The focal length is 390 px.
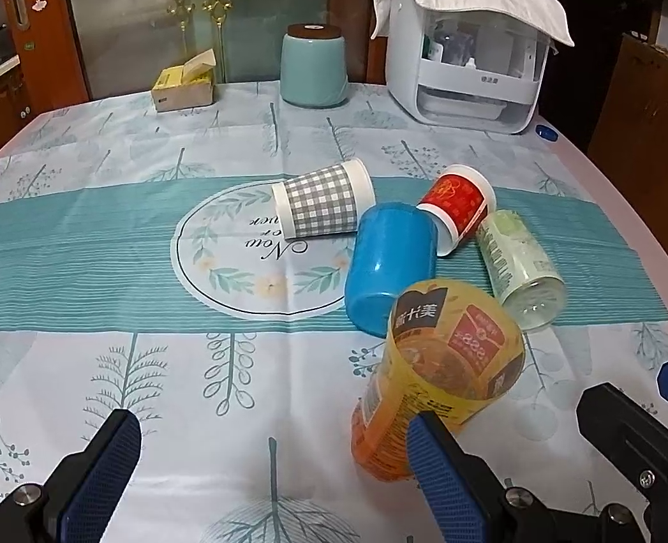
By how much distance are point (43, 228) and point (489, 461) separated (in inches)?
19.89

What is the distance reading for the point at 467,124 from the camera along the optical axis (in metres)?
0.626

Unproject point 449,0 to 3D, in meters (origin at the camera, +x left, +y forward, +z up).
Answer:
(-0.176, 0.436, 0.376)

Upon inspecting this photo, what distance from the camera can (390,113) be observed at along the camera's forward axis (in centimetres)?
63.2

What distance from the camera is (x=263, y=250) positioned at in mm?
362

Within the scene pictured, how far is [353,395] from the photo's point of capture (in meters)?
0.270

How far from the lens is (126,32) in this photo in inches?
24.17

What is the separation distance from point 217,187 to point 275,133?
15.7 centimetres

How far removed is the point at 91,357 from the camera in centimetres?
26.3

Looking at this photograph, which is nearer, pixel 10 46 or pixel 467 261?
pixel 467 261

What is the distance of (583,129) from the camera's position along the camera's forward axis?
188.9 cm

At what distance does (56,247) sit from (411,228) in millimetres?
361

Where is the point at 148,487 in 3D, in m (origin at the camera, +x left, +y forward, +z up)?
(0.114, 0.202, -0.137)

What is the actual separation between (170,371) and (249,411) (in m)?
0.069

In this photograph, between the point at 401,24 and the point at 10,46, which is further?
the point at 10,46

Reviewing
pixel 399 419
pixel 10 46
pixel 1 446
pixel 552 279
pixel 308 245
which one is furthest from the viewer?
pixel 10 46

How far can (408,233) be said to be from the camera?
1.017ft

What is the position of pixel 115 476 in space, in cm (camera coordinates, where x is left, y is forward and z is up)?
(5.4, 7.8, -5.1)

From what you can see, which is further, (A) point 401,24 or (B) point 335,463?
(A) point 401,24

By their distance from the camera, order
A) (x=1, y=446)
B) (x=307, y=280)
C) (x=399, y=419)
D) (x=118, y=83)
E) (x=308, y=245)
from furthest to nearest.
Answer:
1. (x=118, y=83)
2. (x=308, y=245)
3. (x=307, y=280)
4. (x=1, y=446)
5. (x=399, y=419)

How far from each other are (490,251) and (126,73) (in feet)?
2.543

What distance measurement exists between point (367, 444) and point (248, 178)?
0.341 meters

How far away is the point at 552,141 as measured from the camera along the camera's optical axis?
0.671 meters
